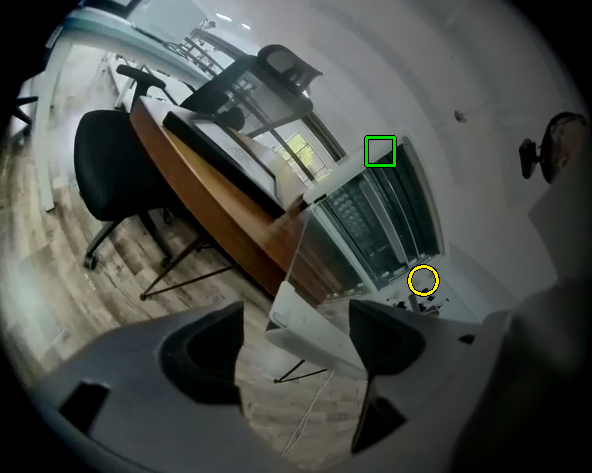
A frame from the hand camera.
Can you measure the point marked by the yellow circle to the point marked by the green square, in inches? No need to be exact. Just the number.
14
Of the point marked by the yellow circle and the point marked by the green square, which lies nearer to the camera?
point marked by the green square
